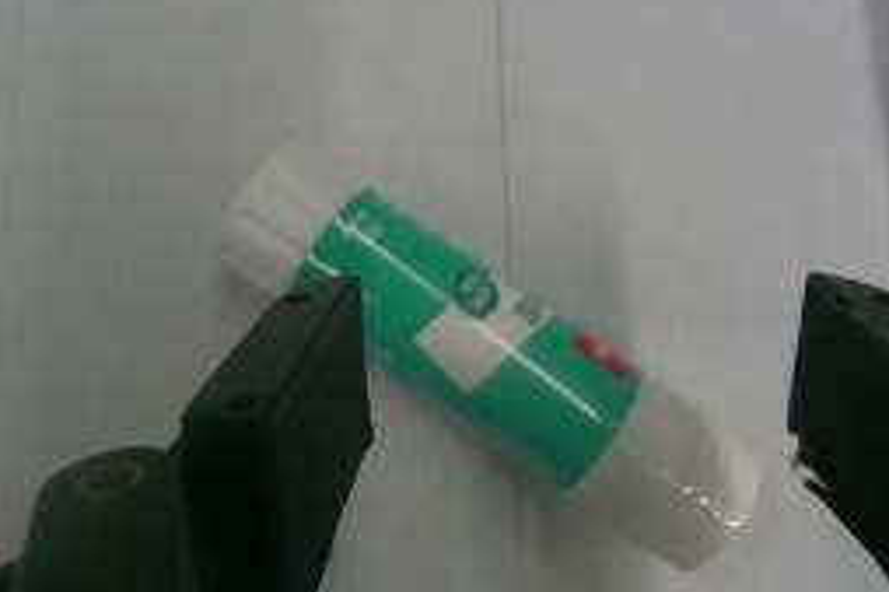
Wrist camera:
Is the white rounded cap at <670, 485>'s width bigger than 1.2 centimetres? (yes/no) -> Yes
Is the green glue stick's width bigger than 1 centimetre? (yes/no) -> Yes
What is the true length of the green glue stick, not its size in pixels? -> 9.5 centimetres
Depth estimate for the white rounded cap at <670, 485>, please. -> 12.1 centimetres
